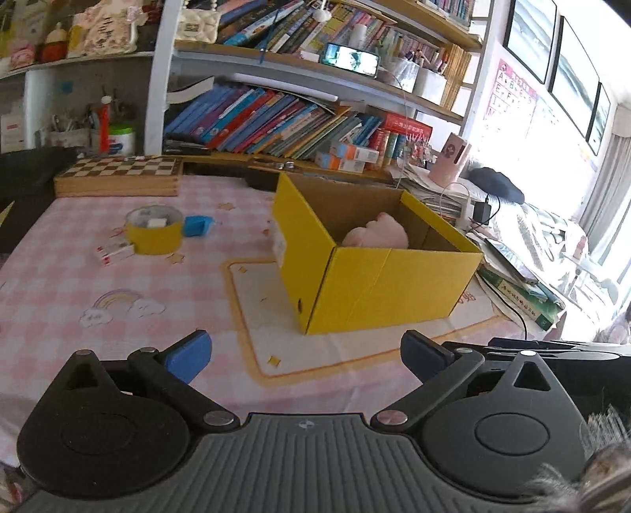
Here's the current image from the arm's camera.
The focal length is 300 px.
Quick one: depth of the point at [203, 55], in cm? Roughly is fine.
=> 60 cm
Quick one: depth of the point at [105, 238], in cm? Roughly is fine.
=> 38 cm
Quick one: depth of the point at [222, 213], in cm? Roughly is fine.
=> 53 cm
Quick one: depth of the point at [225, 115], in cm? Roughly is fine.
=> 68 cm
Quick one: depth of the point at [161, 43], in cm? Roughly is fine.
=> 45 cm
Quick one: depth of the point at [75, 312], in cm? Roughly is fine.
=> 26 cm
